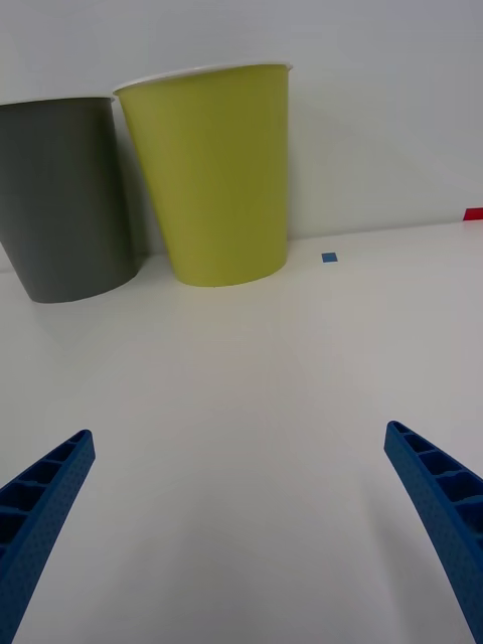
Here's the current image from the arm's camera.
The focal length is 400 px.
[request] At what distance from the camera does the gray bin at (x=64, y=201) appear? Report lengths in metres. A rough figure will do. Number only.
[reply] 0.46
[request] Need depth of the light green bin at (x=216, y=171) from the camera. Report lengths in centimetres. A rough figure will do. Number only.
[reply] 42
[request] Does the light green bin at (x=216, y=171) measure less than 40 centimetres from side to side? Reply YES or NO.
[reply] YES
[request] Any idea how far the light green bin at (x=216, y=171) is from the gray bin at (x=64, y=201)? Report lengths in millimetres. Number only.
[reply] 185
